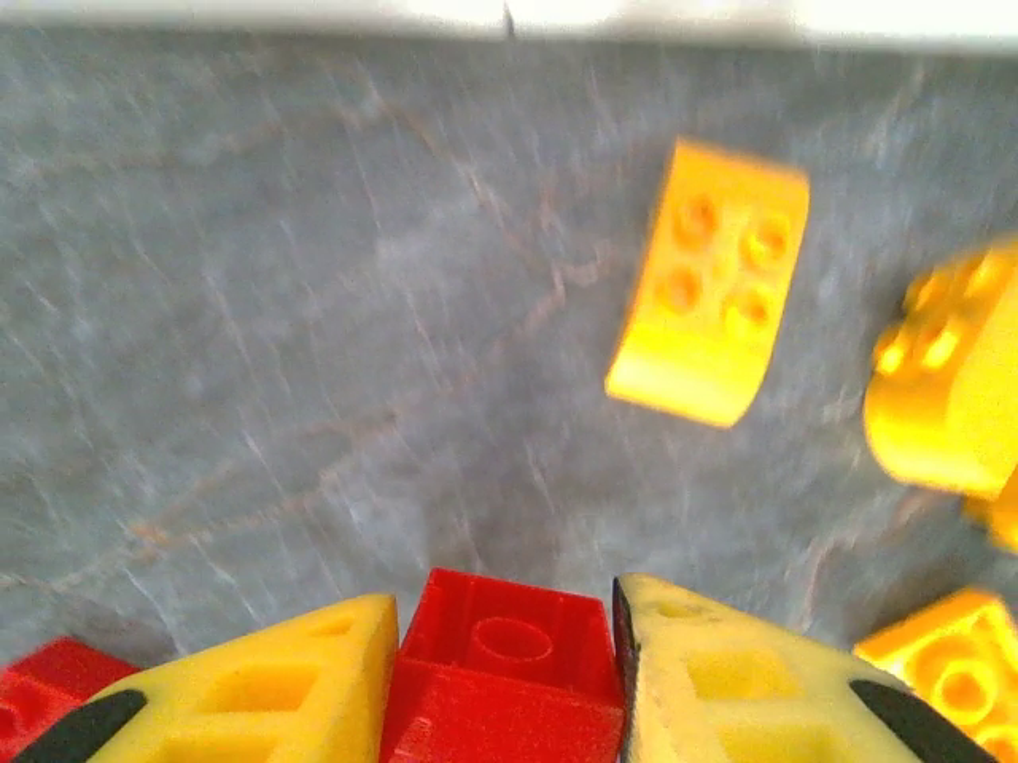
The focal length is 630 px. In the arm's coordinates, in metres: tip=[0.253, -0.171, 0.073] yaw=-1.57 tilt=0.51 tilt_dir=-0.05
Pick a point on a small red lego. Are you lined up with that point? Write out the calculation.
Small red lego: at (506, 676)
Going straight down, the gripper lands at: (509, 610)
Gap right in the picture ≈ -0.001 m
Gap up in the picture ≈ -0.006 m
Picture right, in the arm's axes = (cos(yaw), sin(yaw)) = (cos(-1.57), sin(-1.57)) = (0.001, -1.000)
Picture up, in the arm's axes = (-sin(yaw), cos(yaw)) = (1.000, 0.001)
Move = gap right · picture right + gap up · picture up = -0.001 · (0.001, -1.000) + (-0.006) · (1.000, 0.001) = (-0.006, 0.001) m
New position = tip + move = (0.253, -0.171) + (-0.006, 0.001) = (0.247, -0.170) m
Distance to move = √((-0.006)² + 0.001²) = 0.006 m
Lined up (within 0.02 m)? 0.006 < 0.02, so yes
